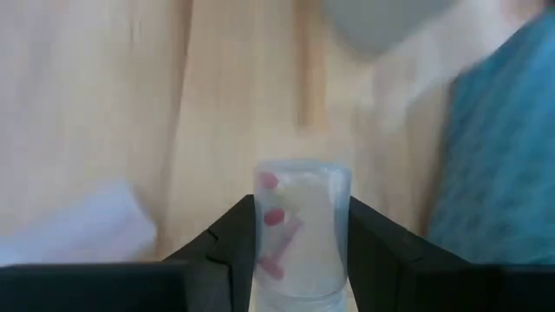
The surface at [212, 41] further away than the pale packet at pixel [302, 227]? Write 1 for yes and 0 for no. 1
